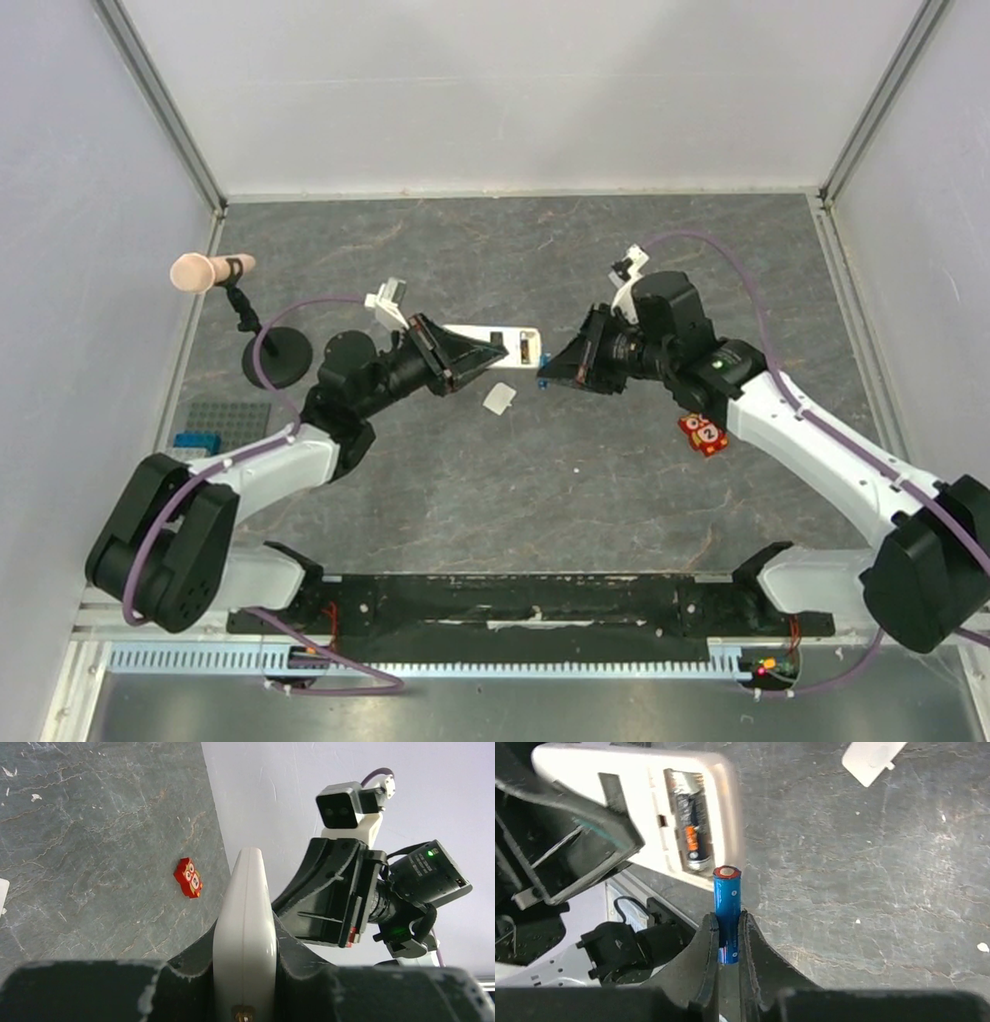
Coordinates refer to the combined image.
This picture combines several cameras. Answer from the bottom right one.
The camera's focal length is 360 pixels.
What's the depth of the blue battery near column 726, row 907 in this frame?
a. 6.3 cm b. 28.8 cm c. 13.5 cm d. 3.0 cm
c.
What's the depth of the dark battery near column 695, row 828 in this frame?
a. 14.4 cm b. 31.0 cm
a.
What's the depth of the remote near column 633, row 787 in this frame?
a. 14.8 cm b. 24.3 cm
a.
What's the depth of point column 834, row 855 in this frame?
a. 33.4 cm b. 21.1 cm c. 13.3 cm d. 53.0 cm
a.
What's the depth of point column 858, row 898 in this frame?
a. 32.4 cm b. 8.0 cm c. 16.1 cm
a.
What's the depth of point column 646, row 958 in this frame?
a. 51.5 cm b. 18.1 cm c. 30.5 cm
a.
Kindly provide the distance between the dark battery near column 695, row 828 and the remote near column 633, row 787. Answer in centimeters.
3.2 cm
How much further away from here is point column 711, row 900 than point column 822, row 819?
a. 16.5 cm b. 9.2 cm c. 5.2 cm
a.
